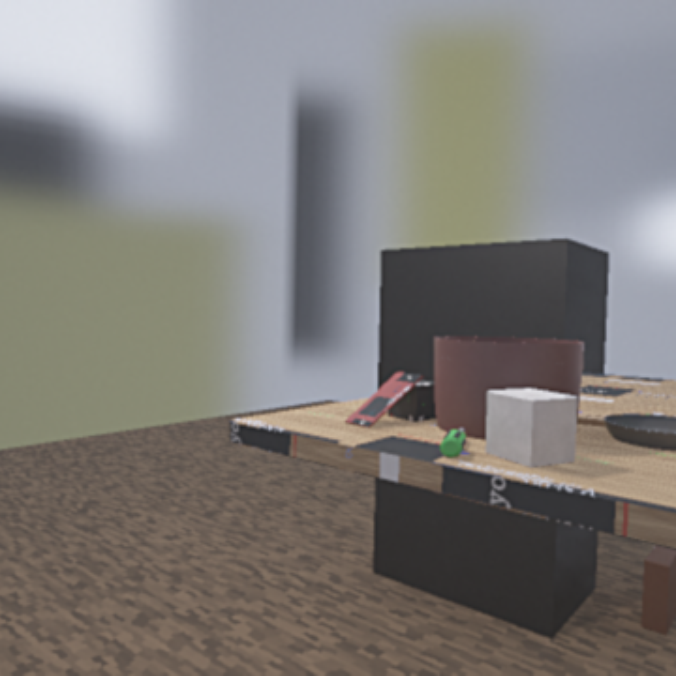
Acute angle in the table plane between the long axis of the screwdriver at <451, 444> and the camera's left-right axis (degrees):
71 degrees
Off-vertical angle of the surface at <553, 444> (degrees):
0 degrees
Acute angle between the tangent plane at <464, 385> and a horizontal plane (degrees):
88 degrees
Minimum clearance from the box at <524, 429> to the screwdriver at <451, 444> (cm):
2.0 cm
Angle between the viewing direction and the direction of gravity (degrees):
88 degrees
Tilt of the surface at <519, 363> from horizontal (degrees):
89 degrees
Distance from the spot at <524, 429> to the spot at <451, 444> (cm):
7.1 cm
